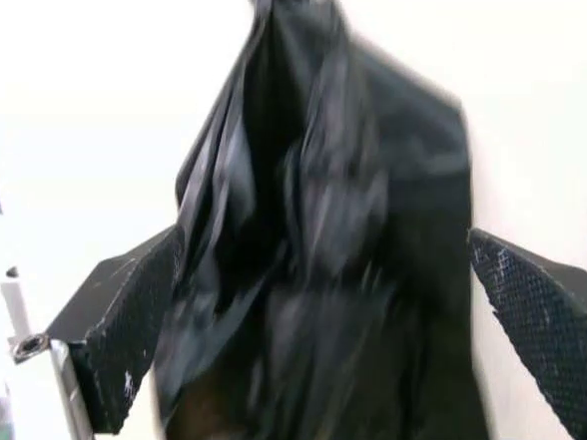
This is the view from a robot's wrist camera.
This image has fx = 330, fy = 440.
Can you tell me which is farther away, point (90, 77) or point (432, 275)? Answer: point (90, 77)
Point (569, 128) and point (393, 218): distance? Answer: 5.6 inches
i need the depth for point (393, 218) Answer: 11.0 inches
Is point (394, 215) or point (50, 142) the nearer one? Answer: point (394, 215)
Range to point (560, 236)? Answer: 10.6 inches
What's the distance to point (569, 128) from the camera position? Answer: 10.1 inches
